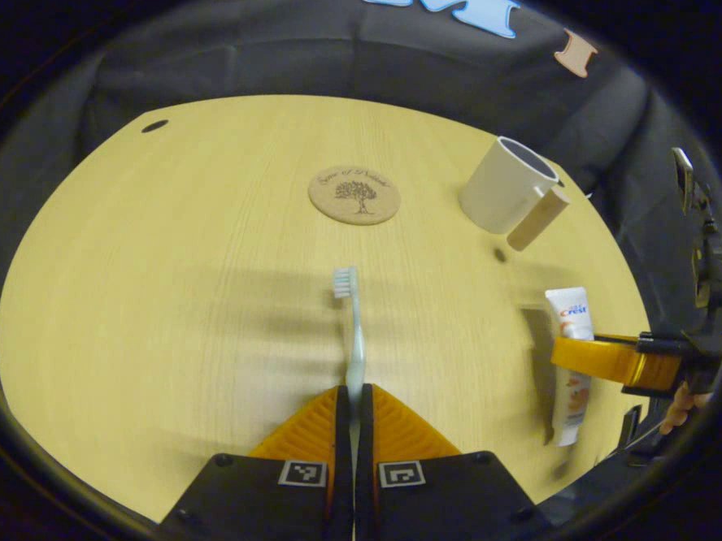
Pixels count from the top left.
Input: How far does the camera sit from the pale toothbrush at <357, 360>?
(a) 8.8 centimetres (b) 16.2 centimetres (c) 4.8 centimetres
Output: b
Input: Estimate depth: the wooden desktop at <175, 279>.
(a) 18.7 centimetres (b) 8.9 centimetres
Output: a
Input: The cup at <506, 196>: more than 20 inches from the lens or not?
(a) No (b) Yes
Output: a
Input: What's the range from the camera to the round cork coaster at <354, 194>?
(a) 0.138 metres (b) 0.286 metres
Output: b
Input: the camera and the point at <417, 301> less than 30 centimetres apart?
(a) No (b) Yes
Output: b
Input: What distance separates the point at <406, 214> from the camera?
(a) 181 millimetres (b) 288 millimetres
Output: b
